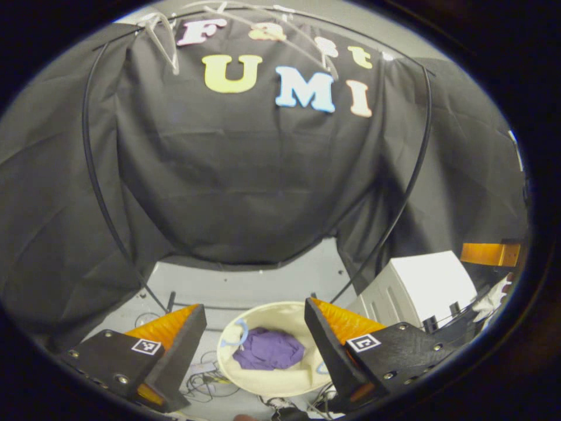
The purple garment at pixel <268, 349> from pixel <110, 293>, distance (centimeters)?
90.0 cm
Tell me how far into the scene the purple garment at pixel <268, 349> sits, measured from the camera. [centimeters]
59.1 cm
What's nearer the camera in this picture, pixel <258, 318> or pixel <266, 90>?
pixel <258, 318>
